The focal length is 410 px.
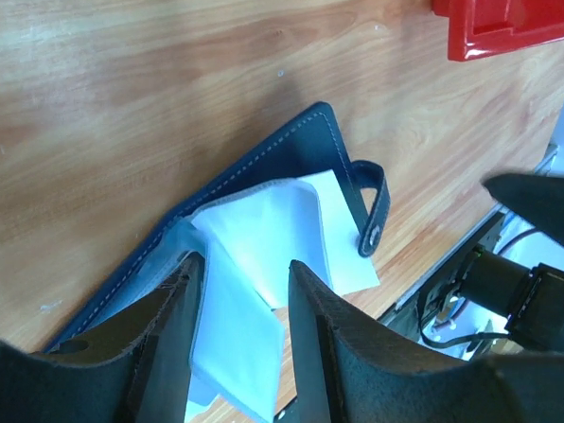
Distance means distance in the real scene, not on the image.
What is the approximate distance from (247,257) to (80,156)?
0.077m

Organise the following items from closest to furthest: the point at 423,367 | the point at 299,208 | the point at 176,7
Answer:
the point at 423,367, the point at 176,7, the point at 299,208

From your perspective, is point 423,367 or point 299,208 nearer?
point 423,367

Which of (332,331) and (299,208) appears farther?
(299,208)

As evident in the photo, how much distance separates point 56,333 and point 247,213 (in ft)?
0.272

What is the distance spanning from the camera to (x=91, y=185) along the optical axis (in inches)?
5.08

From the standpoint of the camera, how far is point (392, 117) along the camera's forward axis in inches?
10.15

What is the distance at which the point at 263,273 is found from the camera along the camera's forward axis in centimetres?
17.6

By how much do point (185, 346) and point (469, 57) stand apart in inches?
8.04

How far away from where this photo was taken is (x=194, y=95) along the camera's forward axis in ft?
0.479

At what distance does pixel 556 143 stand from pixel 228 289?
695mm

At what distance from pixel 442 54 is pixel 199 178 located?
0.196 metres

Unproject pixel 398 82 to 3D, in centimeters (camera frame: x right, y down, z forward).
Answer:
(6.8, -7.5, 24.8)

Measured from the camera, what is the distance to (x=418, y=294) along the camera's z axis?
44.3 cm

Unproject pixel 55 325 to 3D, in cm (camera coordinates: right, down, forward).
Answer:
(-8.1, 4.1, 13.9)

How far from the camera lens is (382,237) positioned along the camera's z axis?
319 millimetres

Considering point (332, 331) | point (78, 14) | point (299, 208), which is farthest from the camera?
point (299, 208)

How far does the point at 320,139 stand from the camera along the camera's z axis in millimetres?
185

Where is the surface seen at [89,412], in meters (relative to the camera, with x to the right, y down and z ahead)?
(-0.024, 0.025, 0.048)

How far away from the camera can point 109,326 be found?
0.271 ft

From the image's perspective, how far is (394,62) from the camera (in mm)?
235

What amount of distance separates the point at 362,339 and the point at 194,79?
10.6 centimetres
